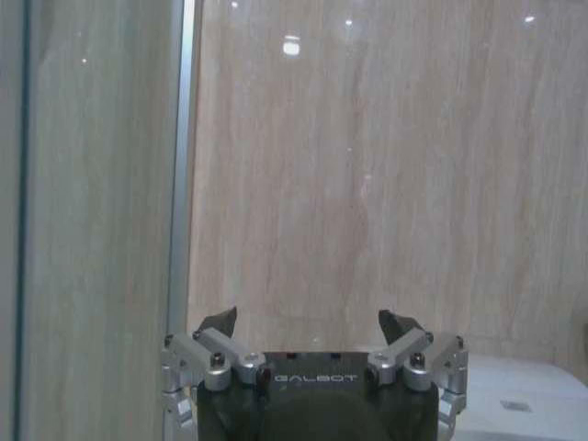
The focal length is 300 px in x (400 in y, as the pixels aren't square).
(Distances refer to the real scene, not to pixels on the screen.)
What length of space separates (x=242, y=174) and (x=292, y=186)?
0.11 metres

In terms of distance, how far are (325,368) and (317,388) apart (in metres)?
0.01

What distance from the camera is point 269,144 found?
65.6 centimetres

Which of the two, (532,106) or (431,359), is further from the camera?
(532,106)

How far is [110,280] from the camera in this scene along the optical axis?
62.9cm

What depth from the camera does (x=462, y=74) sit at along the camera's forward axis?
2.204 feet

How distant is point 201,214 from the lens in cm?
64.6

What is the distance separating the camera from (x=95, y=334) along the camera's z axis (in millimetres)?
629

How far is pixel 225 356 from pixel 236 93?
59.4 centimetres

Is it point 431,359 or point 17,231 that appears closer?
point 431,359

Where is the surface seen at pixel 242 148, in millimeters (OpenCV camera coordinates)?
(-120, -125, 652)

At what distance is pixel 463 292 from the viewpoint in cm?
67.3

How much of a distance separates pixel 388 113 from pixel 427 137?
99 mm

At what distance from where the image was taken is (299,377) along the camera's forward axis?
4.63 inches

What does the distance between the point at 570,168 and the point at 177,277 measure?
2.944 ft

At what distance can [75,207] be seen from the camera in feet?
2.07

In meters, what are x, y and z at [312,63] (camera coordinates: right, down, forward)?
(0.035, -0.267, 0.658)

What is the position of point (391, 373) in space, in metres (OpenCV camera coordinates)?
(0.038, 0.044, 0.118)

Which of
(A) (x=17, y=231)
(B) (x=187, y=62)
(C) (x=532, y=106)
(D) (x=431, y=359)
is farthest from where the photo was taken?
(C) (x=532, y=106)

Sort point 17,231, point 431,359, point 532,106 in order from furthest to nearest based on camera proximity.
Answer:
point 532,106 > point 17,231 > point 431,359

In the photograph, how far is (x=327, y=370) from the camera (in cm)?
12.3

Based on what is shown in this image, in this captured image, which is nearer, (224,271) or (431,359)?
(431,359)

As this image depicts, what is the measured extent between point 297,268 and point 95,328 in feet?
1.44
